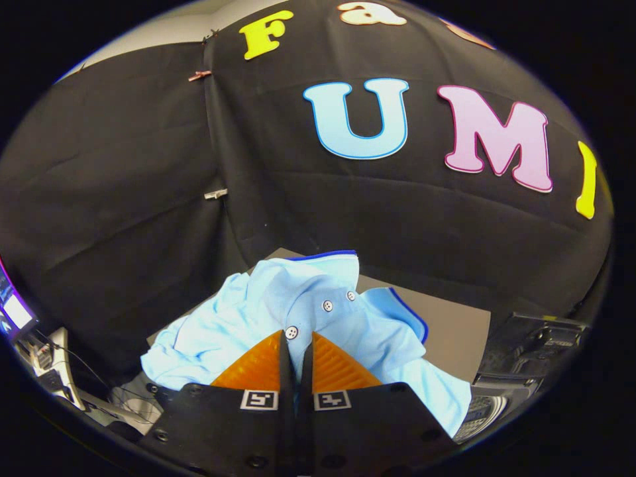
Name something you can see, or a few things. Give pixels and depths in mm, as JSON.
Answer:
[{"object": "black cloth wall", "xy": [123, 199], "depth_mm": 536}]

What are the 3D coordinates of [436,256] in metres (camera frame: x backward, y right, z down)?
(-0.658, 0.415, 0.067)

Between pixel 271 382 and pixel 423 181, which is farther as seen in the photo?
pixel 423 181

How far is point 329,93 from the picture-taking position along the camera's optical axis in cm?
52.3

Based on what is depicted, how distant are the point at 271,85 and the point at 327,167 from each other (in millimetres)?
445

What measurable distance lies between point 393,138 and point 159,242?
966 mm

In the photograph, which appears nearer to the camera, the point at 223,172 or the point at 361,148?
the point at 361,148

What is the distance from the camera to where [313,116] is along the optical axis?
604 millimetres

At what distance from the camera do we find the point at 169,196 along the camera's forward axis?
0.717 metres

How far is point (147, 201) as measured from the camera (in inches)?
24.89

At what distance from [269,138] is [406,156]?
0.517 meters

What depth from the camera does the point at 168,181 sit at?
0.698 meters

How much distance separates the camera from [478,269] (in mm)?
582

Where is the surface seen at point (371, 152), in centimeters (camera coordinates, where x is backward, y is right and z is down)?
(-59.3, 17.0, -30.2)

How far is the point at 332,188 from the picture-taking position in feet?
2.414

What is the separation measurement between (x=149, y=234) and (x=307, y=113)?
800 millimetres

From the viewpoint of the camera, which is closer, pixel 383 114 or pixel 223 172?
pixel 383 114

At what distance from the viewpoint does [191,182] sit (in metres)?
0.792
